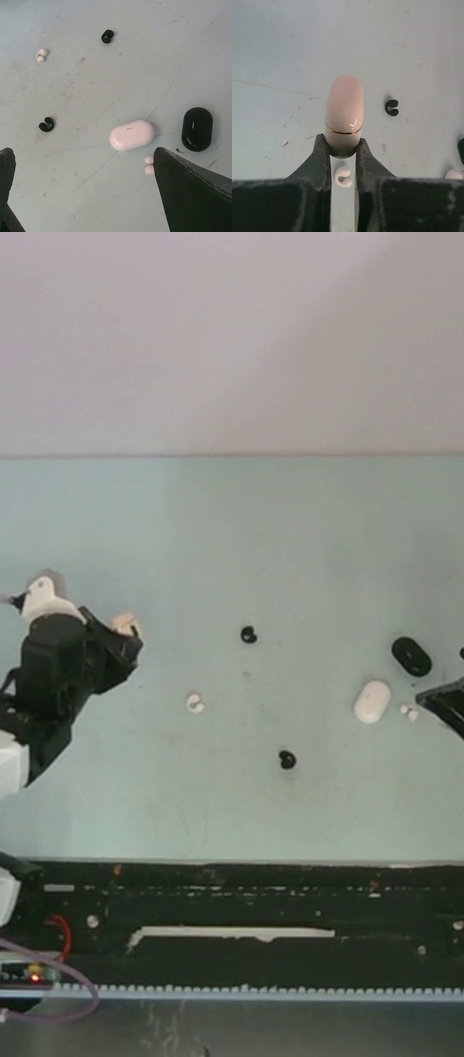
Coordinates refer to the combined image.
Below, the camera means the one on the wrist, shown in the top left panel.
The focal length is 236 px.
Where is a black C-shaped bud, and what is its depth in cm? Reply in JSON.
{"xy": [46, 124], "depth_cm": 40.9}
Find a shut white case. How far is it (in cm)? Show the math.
Position in the image: (132, 135)
Endpoints: (110, 141), (153, 129)
Size in the image = √((153 - 110)² + (141 - 129)²) = 45 px
Physical size ≈ 6.7 cm
Depth = focal length × physical size / size in the image = 236 × 6.7 / 45 = 35.1 cm
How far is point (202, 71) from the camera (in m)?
0.38
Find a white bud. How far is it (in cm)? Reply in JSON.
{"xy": [42, 53], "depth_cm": 46.4}
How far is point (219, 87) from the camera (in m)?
0.37
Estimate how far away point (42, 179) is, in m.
0.38
